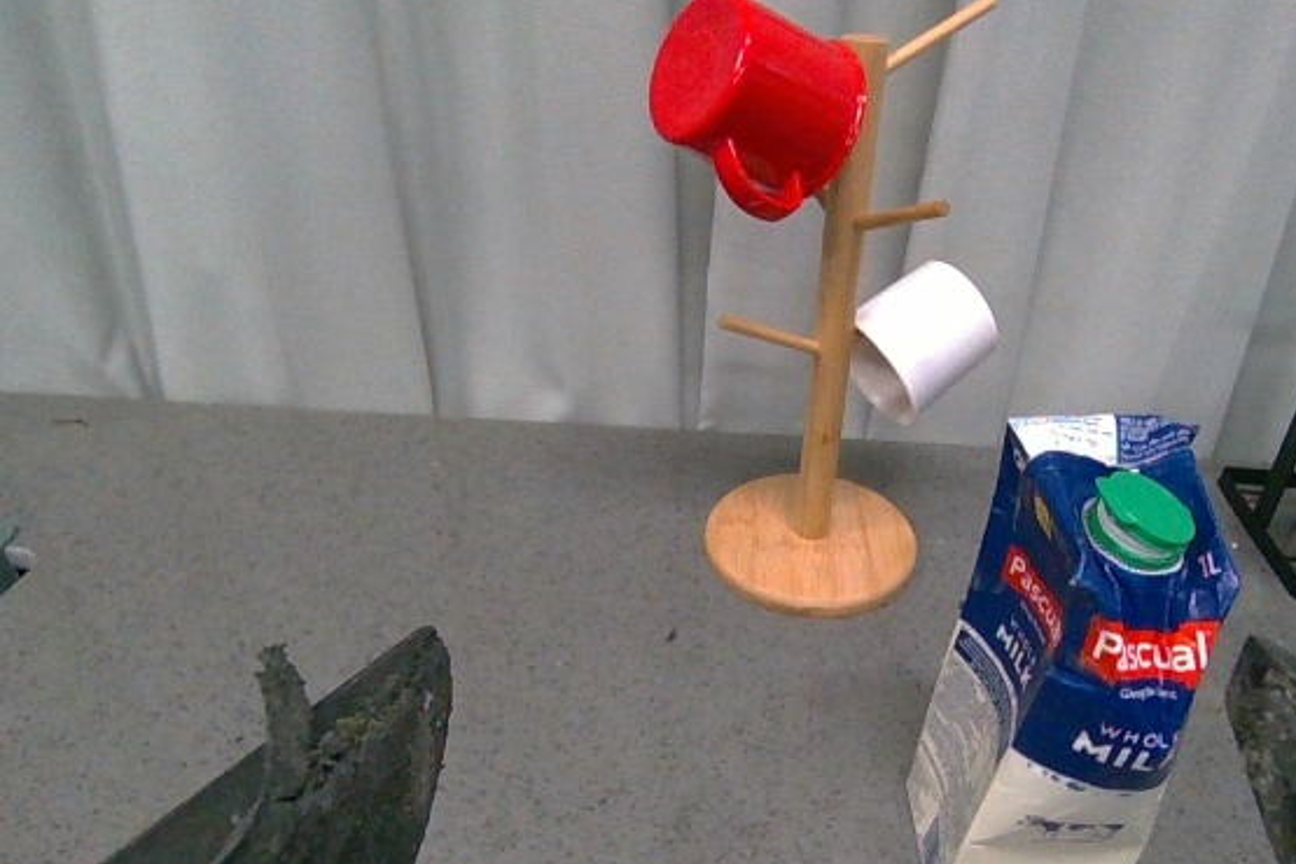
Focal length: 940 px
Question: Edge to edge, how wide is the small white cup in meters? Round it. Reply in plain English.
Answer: Roughly 0.09 m.

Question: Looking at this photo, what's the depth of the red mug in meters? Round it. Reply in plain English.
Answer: Close to 0.37 m.

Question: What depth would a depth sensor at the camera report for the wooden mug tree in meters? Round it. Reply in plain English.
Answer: Its depth is about 0.56 m.

